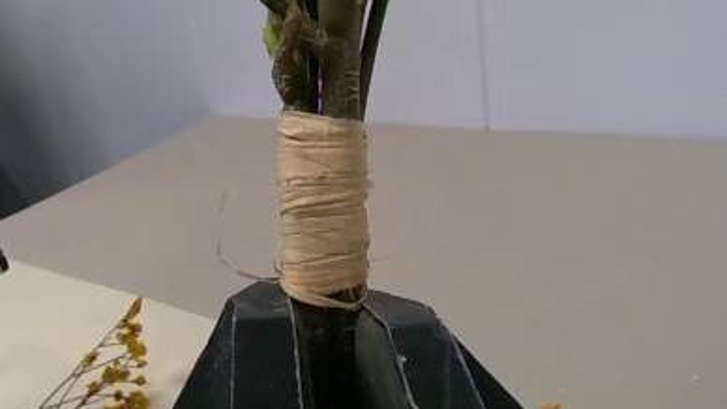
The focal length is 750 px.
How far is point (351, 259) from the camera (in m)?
0.090
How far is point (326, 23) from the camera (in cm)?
9.1
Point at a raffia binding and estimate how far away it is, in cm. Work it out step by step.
Location: (323, 229)
Edge pixels: (324, 117), (324, 306)
Apparent size = 306 - 117 = 189 px
Real size ≈ 2.3 cm
Distance from the camera = focal length · real size / apparent size = 750 · 2.3 / 189 = 9.1 cm
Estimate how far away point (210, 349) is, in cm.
7.8
